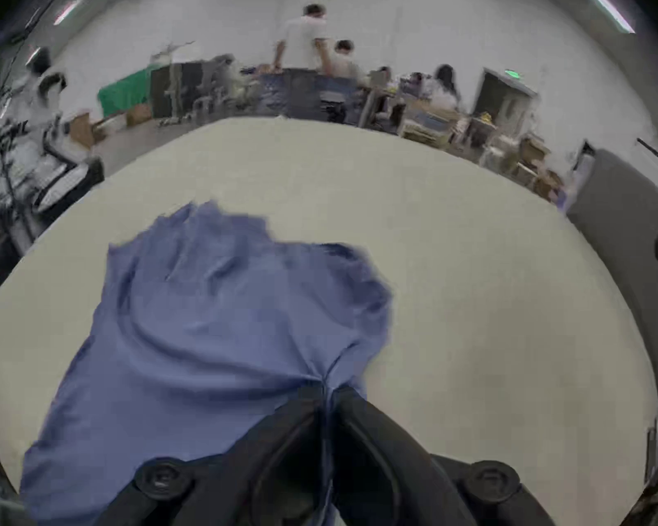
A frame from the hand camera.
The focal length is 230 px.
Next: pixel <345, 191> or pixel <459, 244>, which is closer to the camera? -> Pixel <459, 244>.
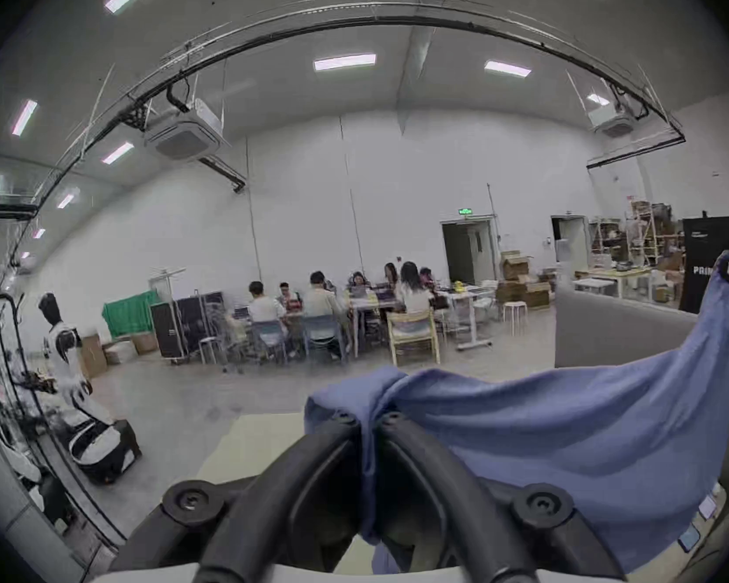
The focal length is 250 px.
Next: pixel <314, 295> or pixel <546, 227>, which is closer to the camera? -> Pixel <314, 295>.
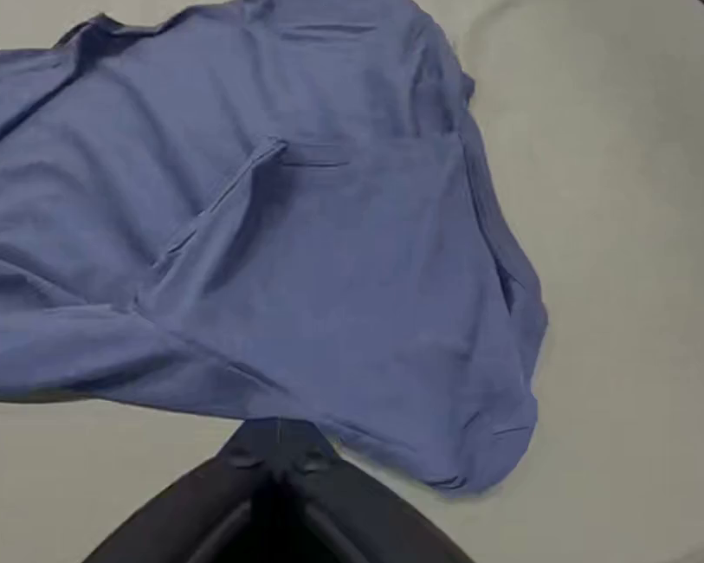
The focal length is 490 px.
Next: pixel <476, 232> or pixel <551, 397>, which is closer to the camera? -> Pixel <551, 397>.
